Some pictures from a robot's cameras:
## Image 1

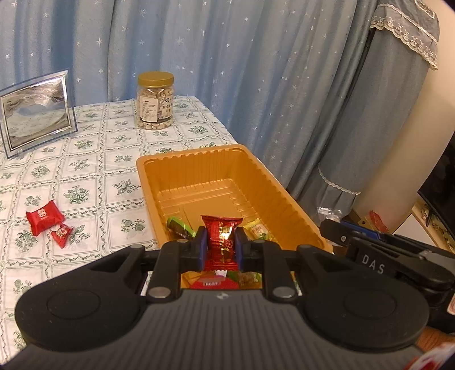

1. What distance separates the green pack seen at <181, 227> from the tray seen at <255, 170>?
177mm.
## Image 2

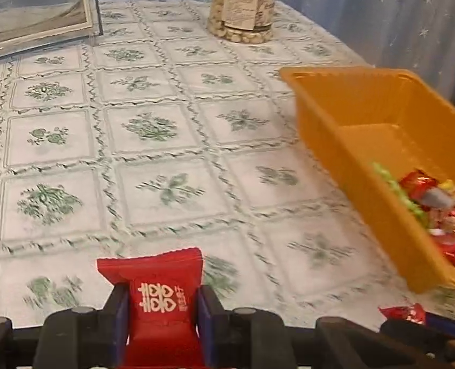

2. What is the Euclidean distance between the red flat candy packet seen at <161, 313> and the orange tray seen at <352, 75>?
373mm.
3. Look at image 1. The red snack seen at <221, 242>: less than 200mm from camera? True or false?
True.
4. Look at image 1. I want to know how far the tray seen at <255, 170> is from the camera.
386mm.
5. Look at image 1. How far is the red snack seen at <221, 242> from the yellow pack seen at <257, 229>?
208mm.
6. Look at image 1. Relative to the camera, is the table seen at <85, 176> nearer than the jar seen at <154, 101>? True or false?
True.
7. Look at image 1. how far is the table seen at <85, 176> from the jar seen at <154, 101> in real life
247mm.
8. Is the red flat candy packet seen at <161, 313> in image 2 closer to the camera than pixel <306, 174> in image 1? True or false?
True.
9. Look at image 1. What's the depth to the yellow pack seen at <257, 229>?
337mm.
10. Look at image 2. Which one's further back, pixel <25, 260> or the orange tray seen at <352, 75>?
The orange tray seen at <352, 75>.
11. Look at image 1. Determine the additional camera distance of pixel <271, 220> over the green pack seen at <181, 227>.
69mm.
